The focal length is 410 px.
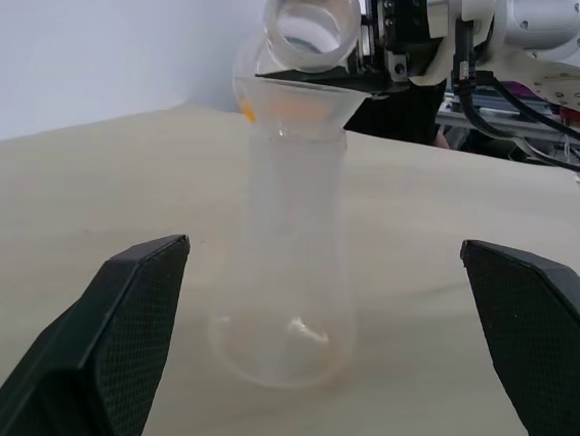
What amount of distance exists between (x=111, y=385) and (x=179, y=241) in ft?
0.134

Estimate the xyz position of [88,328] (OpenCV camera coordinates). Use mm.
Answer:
(-30, 17, 61)

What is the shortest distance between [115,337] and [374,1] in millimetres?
224

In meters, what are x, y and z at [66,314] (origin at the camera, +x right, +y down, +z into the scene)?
(-0.035, 0.015, 0.064)

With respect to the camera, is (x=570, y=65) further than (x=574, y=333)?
Yes

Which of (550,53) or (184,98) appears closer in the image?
(550,53)

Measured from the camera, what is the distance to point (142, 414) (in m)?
0.073

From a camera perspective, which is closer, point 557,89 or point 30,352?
point 30,352

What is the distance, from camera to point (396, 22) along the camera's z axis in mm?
217

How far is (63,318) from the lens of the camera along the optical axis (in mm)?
63

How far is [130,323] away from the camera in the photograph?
6.8 cm

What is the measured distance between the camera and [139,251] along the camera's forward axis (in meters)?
0.082

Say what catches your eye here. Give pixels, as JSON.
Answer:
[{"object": "bottle", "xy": [289, 276]}, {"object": "little orange liquid", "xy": [295, 109]}]

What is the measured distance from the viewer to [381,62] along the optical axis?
0.230 m

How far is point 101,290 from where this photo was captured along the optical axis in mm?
68

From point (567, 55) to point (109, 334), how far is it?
288 mm

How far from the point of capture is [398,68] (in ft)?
0.753
